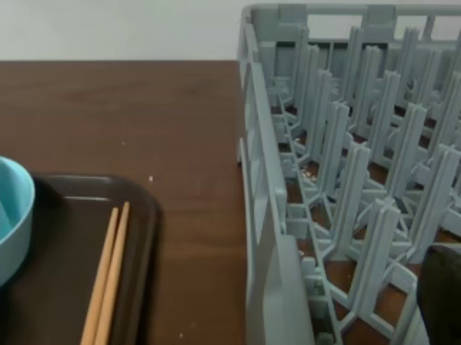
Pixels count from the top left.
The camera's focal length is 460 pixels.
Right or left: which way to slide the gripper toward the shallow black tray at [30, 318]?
Left
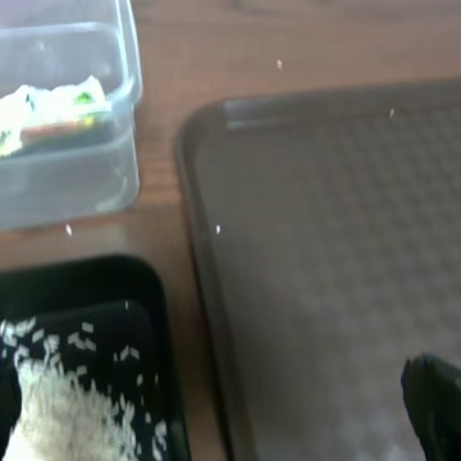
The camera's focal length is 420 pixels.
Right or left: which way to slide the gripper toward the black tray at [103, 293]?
Left
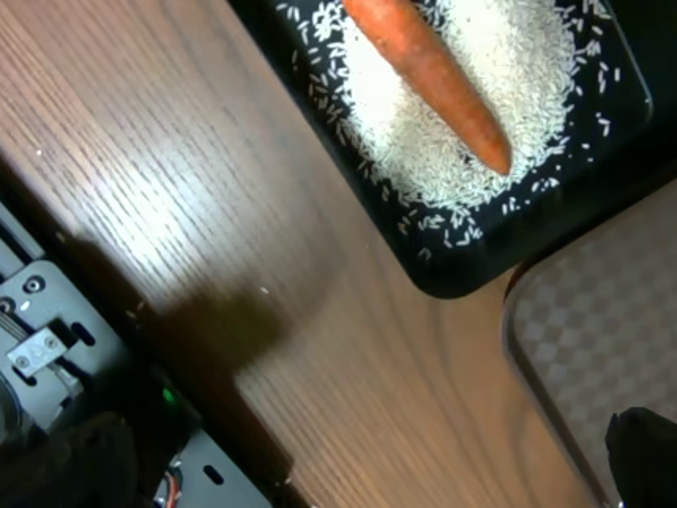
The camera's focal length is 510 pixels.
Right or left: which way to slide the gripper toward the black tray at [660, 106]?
Right
